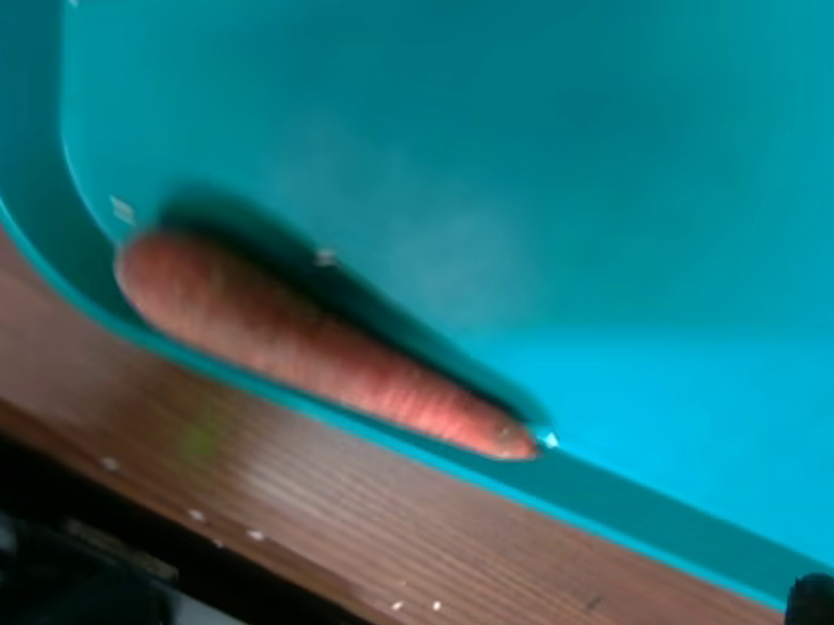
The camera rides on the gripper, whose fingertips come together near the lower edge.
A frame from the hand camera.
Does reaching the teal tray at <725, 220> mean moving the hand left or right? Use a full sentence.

Compared with the jaws, the teal tray at <725, 220> is off to the right.

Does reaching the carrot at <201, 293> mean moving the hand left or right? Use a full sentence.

Compared with the jaws, the carrot at <201, 293> is off to the left.

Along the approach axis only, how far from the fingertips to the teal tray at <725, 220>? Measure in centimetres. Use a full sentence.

The forward distance from the fingertips along the tool axis to the teal tray at <725, 220> is 8.7 centimetres.

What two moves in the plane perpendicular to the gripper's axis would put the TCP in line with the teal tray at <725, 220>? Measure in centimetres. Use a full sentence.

Aligning the claw with the teal tray at <725, 220> in the gripper frame takes 6.1 centimetres to the right and 3.4 centimetres up.

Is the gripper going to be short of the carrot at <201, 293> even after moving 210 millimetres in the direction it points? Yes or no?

no

